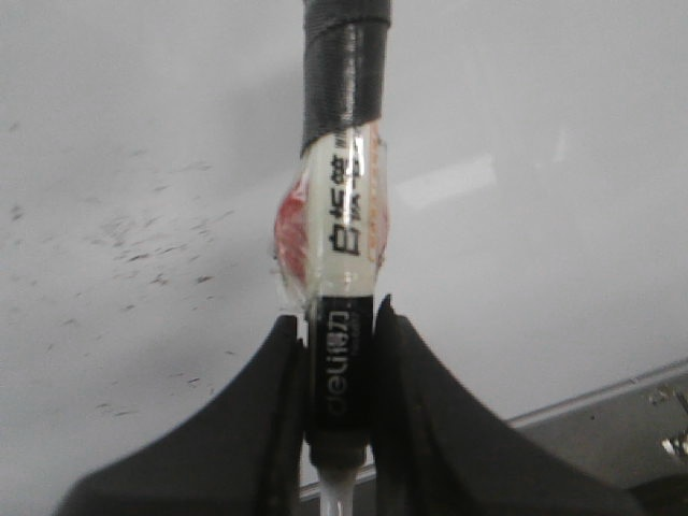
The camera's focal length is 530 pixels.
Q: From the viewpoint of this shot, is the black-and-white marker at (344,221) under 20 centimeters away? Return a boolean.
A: true
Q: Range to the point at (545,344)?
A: 33.4 centimeters
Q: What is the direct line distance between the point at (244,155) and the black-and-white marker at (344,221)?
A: 12.2 centimeters
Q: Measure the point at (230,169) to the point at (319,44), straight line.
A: 12.8 centimeters
